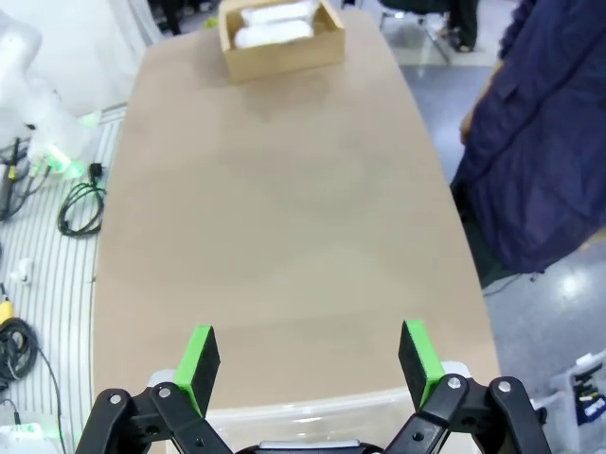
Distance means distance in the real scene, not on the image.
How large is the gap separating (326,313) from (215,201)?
0.251 m

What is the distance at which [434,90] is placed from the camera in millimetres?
1829

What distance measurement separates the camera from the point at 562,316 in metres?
1.270

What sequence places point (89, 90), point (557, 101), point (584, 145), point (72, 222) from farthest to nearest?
point (89, 90) → point (72, 222) → point (557, 101) → point (584, 145)

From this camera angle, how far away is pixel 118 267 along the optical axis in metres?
0.508

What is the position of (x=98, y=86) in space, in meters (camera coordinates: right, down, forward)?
(-1.227, -0.888, 1.682)

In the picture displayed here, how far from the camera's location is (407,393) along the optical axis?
0.314 m

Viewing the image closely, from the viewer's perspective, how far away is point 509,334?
1268 millimetres

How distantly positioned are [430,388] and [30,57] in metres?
0.912

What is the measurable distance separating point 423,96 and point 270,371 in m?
1.838

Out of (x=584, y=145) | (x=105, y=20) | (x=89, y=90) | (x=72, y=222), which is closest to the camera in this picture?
(x=584, y=145)

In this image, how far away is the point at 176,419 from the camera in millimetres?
84

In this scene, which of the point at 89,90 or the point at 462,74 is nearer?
the point at 89,90

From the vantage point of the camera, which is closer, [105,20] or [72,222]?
[72,222]

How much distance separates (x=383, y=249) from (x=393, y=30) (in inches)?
88.89

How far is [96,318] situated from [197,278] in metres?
0.190

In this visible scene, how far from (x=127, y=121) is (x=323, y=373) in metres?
0.627

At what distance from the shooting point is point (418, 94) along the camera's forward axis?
5.949 ft

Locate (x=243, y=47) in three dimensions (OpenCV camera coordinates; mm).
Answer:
(-114, -358, 589)

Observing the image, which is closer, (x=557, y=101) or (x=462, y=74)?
(x=557, y=101)

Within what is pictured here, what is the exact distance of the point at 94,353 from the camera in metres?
0.449

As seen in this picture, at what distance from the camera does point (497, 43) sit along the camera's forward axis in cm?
205.4

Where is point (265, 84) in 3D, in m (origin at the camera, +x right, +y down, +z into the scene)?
(-0.077, -0.305, 0.655)
